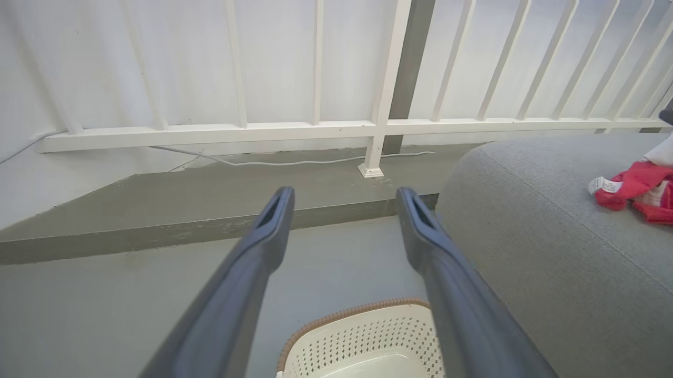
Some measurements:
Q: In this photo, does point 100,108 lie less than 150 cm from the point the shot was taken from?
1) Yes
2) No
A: 1
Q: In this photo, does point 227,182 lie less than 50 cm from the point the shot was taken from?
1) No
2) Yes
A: 1
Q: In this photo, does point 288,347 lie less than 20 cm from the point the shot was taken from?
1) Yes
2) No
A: 2
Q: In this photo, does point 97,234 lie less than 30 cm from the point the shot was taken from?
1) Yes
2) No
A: 2
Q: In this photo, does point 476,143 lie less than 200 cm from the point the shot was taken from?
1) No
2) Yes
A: 2
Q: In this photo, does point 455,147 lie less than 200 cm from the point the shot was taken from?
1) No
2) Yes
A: 2
